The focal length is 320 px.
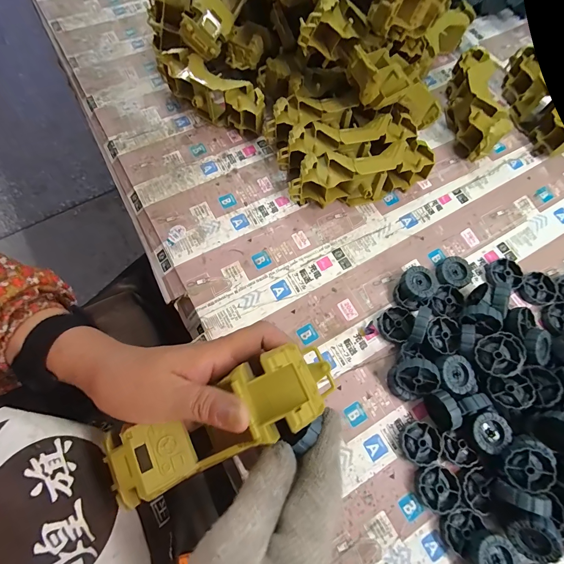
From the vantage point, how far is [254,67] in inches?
17.86

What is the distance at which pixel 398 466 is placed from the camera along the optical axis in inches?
12.45

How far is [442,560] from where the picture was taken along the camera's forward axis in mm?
292

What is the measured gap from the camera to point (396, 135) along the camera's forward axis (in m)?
0.39

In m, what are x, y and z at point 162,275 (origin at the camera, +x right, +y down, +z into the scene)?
(-0.145, -0.007, 0.383)

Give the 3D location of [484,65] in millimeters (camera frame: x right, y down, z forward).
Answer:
(281, -301, 439)

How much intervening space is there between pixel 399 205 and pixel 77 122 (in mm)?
1563

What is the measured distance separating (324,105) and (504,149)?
271mm

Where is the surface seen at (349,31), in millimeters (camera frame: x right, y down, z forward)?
(75, -279, 352)

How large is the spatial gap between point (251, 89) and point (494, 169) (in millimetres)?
351

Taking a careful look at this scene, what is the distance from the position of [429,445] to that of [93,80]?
66.9 cm

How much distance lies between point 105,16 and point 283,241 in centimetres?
54.7

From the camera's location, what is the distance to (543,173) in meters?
0.44

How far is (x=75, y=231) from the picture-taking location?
1.24 m

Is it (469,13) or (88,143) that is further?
(88,143)

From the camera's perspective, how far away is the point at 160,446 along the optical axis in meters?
0.22

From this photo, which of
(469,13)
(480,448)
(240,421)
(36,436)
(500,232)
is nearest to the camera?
(240,421)

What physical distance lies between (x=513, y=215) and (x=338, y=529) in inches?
16.72

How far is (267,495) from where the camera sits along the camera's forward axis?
0.20 metres

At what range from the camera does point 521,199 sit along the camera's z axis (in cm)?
42.6

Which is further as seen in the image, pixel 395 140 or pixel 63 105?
pixel 63 105

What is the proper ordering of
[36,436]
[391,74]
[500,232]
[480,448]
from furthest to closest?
[500,232] > [391,74] > [480,448] > [36,436]

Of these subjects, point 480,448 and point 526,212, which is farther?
point 526,212
